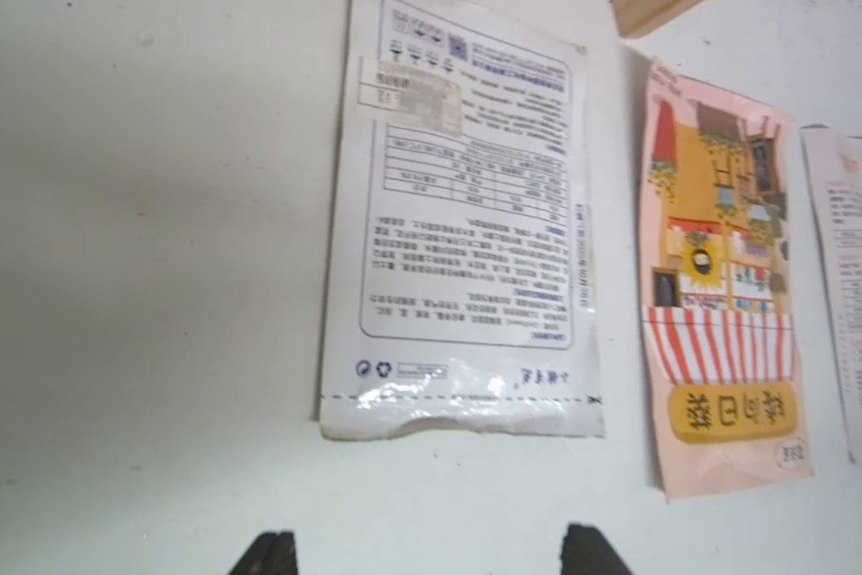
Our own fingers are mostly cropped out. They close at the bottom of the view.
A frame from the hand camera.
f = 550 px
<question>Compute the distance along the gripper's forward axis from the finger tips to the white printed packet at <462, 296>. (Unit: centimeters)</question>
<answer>9.7 cm.</answer>
